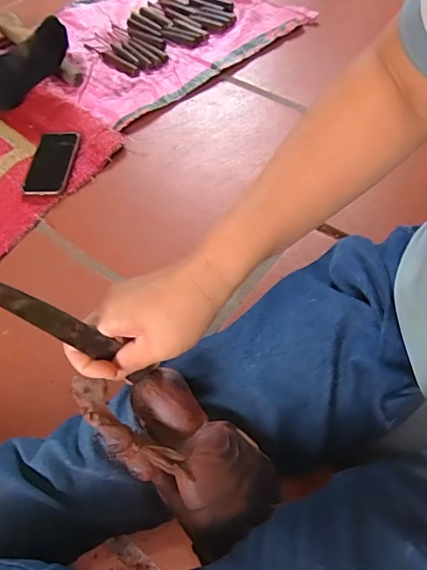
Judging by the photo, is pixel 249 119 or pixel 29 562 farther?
pixel 249 119

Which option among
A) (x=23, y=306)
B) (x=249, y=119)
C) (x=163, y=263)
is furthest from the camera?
(x=249, y=119)

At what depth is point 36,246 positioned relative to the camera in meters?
0.707

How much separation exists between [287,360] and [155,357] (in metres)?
0.140

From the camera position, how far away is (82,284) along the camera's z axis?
2.203ft

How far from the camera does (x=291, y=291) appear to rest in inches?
17.32

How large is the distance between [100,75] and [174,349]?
83.2 centimetres

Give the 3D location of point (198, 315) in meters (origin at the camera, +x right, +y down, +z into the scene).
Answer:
(-0.011, 0.021, 0.308)

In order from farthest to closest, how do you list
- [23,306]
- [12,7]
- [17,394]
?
[12,7] > [17,394] > [23,306]

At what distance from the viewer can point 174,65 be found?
0.952 metres

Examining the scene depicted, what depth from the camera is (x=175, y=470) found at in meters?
0.331

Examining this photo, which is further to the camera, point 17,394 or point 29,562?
point 17,394

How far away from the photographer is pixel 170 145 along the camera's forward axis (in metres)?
0.827

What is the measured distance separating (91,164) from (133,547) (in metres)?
0.604

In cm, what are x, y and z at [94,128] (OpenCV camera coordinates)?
(-22.5, -29.5, 83.7)

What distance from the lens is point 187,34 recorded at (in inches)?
39.42

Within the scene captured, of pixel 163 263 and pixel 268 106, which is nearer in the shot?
pixel 163 263

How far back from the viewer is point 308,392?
1.281 feet

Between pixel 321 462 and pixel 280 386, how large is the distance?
0.282 feet

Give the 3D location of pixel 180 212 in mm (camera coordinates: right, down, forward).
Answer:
(-56, -121, 739)

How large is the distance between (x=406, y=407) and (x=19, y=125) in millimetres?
836

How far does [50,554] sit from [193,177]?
58.2cm

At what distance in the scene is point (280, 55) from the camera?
3.180 feet
